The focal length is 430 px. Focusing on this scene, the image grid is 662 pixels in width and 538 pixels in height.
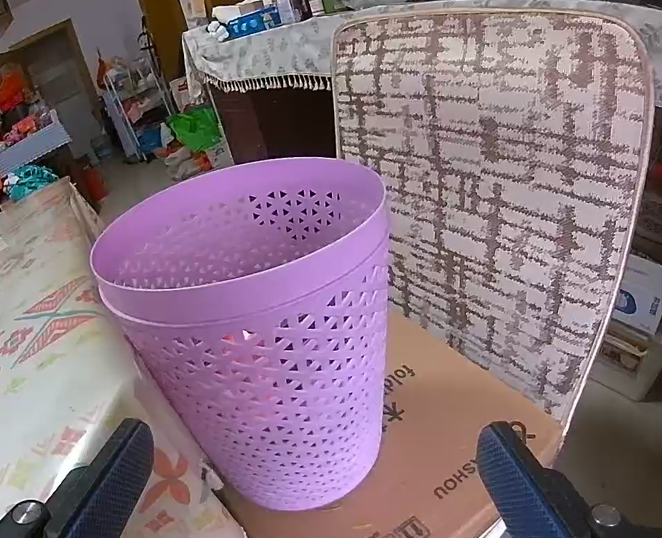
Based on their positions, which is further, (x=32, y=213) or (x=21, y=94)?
(x=21, y=94)

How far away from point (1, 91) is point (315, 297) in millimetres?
3588

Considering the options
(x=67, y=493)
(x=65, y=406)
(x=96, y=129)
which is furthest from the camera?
(x=96, y=129)

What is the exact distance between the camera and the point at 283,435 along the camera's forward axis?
267 millimetres

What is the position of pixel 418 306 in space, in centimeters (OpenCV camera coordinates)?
(11.9, 5.0, 57.1)

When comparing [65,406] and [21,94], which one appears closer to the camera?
[65,406]

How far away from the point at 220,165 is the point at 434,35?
282.9cm

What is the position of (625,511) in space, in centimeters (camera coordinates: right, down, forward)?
(63.4, 49.2, 63.2)

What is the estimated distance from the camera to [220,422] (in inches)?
10.24

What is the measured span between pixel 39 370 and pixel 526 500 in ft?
0.880

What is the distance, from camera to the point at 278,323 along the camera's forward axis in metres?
0.214

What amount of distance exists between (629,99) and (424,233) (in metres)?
0.298

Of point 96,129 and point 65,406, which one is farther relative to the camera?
point 96,129

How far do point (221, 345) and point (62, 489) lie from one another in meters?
0.143

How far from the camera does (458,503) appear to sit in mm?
322

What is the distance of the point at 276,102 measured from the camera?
150.6 centimetres

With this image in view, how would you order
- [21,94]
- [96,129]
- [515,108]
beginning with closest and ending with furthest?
1. [515,108]
2. [21,94]
3. [96,129]

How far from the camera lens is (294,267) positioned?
0.201 meters

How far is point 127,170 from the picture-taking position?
12.218 feet

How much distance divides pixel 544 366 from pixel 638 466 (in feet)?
2.074

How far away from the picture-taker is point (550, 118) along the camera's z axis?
0.332 m

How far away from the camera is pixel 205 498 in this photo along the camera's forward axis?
0.770 feet

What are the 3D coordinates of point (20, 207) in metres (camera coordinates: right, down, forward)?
(-0.592, -0.131, 0.656)
